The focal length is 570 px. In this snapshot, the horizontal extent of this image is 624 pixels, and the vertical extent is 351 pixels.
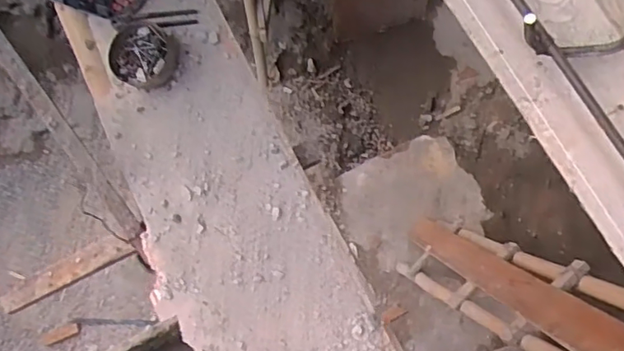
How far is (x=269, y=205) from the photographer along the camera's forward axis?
1155 mm

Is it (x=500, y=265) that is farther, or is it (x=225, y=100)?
(x=500, y=265)

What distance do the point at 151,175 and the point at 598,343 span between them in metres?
1.33

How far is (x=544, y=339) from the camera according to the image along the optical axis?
1.93 m

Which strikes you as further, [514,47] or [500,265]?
[500,265]

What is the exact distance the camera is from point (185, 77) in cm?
117.2

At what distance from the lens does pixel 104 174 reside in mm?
1109

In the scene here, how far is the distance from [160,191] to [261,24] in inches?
65.77

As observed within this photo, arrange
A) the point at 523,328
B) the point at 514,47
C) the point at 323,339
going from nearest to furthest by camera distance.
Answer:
the point at 514,47 < the point at 323,339 < the point at 523,328

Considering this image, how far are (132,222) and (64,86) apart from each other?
1739 mm

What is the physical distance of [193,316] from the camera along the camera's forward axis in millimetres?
1128

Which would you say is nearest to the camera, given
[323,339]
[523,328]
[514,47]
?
[514,47]

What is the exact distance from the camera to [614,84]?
43.0cm

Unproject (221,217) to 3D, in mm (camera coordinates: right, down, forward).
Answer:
(-181, 85, 1151)

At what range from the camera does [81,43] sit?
1.16 meters

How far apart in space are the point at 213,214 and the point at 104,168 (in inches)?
9.12

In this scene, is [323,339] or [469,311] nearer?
[323,339]

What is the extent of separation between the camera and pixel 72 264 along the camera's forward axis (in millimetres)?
1171

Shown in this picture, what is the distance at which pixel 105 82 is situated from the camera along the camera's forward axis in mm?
1141

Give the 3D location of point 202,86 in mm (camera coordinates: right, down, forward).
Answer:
(-225, -184, 1184)

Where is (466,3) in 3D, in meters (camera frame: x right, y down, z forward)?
(0.126, -0.140, 0.468)

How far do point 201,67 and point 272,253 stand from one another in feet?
1.35

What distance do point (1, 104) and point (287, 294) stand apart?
1829 mm
